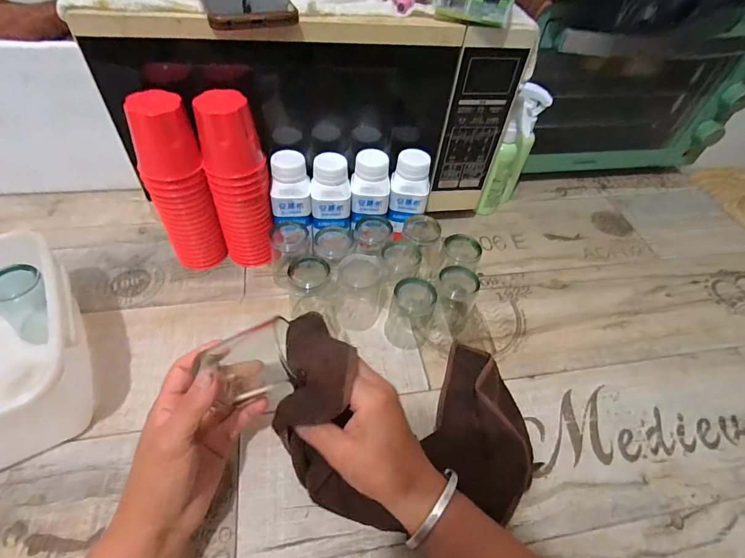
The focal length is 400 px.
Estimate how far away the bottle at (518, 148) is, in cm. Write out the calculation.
Edge pixels: (541, 86), (483, 215)
Real span: about 20.4 cm
Span in pixels = sqrt((541 - 483)^2 + (215 - 86)^2) = 141 px
Depth = focal length * real span / span in pixels = 400 * 20.4 / 141 = 57.9 cm
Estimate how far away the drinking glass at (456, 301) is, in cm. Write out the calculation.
Edge pixels: (474, 272), (451, 334)
Real span: about 7.9 cm
Span in pixels = sqrt((474 - 451)^2 + (334 - 272)^2) = 66 px
Depth = focal length * real span / span in pixels = 400 * 7.9 / 66 = 47.9 cm
